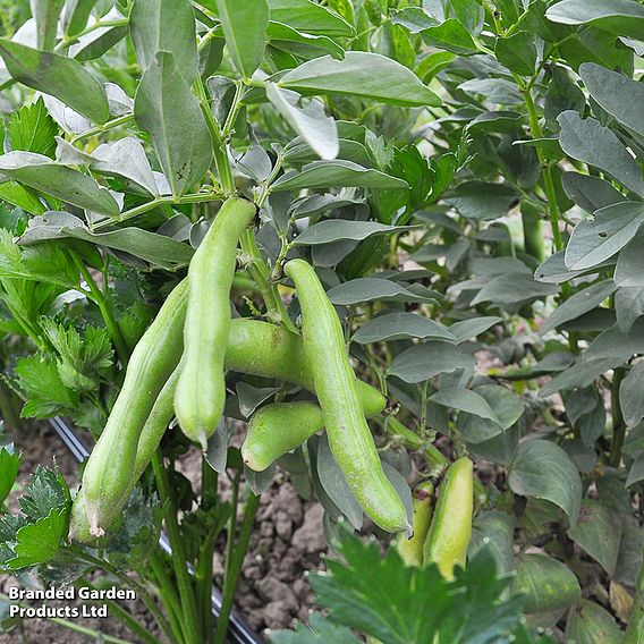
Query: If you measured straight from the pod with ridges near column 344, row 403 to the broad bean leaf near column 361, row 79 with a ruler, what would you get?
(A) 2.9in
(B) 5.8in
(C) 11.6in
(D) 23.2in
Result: (B)
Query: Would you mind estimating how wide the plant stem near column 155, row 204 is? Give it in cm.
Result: 0.4cm
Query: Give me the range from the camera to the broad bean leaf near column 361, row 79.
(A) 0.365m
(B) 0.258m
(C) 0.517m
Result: (C)
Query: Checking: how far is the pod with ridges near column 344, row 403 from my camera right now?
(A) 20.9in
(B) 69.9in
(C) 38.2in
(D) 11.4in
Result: (A)
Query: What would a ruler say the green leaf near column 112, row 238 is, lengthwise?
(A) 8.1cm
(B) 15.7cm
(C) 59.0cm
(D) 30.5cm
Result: (A)
